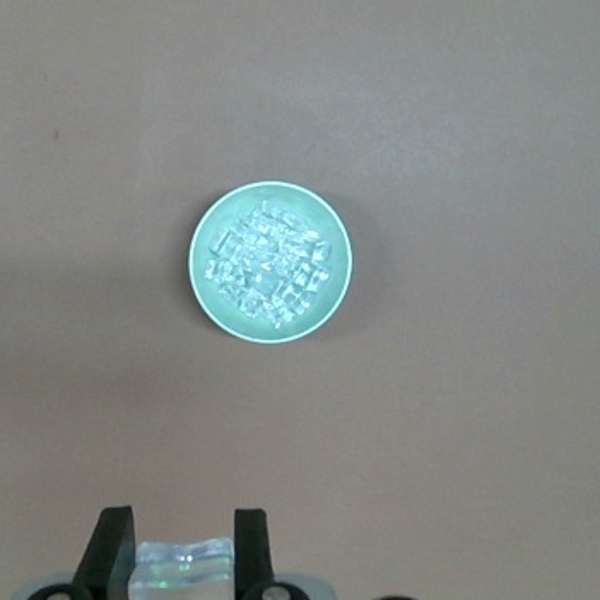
Question: Is the width of the bowl above 7 centimetres? Yes or no?
Answer: Yes

Question: What's the camera depth reading for the bowl?
Answer: Approximately 58.4 centimetres

